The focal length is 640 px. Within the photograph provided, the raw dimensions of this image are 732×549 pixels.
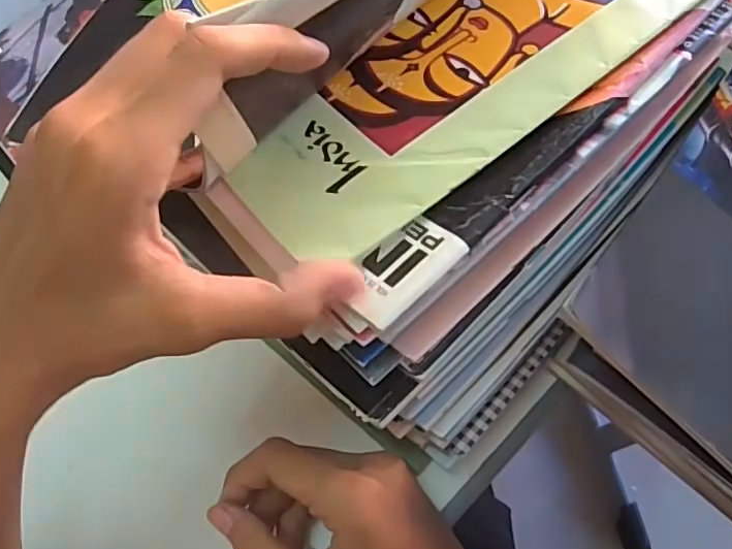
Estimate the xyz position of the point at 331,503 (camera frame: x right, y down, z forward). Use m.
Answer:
(-0.014, 0.096, 0.253)

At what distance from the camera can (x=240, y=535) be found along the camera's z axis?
267 millimetres

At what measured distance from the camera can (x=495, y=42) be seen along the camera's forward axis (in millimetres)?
269

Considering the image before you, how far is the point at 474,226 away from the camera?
8.79 inches

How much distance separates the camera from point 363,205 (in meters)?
0.237

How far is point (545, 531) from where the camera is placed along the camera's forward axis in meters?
0.995

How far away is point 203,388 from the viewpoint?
1.237 ft

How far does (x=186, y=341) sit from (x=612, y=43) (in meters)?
0.217

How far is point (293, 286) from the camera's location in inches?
7.88

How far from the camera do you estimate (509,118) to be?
0.242 meters

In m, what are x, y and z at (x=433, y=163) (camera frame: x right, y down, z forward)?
(0.026, -0.042, 0.238)

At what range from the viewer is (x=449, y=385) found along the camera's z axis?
268mm

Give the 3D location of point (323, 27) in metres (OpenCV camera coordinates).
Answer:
(-0.014, -0.089, 0.213)
